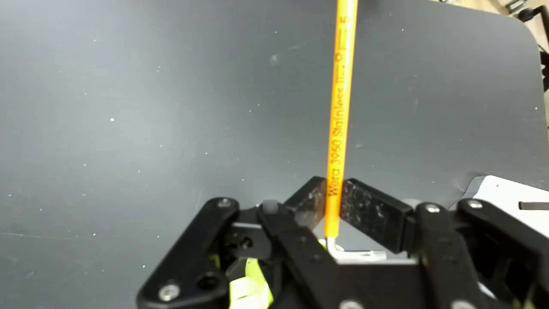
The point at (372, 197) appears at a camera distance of 0.132 m.
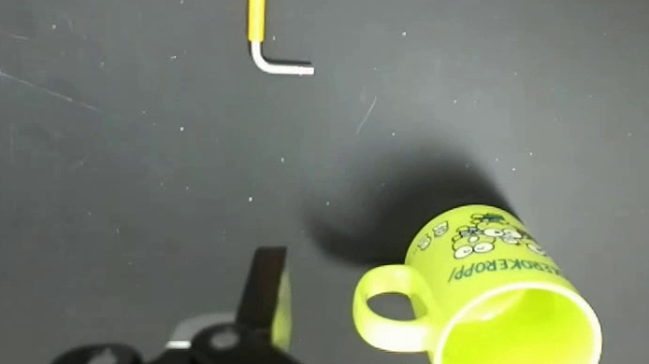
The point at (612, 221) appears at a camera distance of 0.427 m.
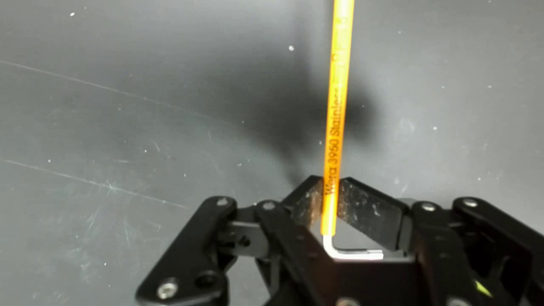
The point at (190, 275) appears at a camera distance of 0.087 m.
